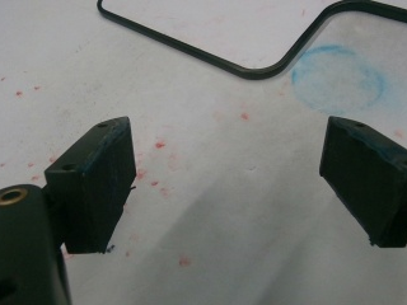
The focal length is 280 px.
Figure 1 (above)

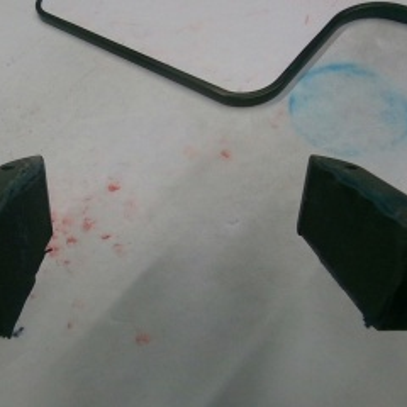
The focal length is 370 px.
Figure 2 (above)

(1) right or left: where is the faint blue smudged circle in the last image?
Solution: Right.
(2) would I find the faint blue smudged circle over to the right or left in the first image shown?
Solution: Right.
